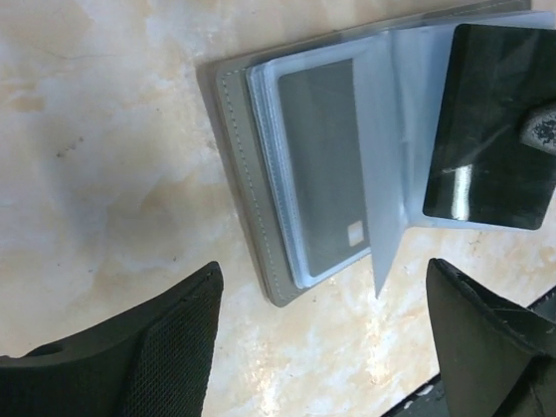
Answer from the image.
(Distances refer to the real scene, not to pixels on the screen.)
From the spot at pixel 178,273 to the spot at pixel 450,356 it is 10.1 cm.
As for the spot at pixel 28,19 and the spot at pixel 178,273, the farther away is the spot at pixel 178,273.
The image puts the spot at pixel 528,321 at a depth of 8.3 cm.
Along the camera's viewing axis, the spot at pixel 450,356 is 11.3 cm out.
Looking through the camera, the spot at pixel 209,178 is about 16.2 cm away.
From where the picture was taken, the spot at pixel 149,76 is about 14.2 cm away.
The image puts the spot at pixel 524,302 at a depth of 33.6 cm.
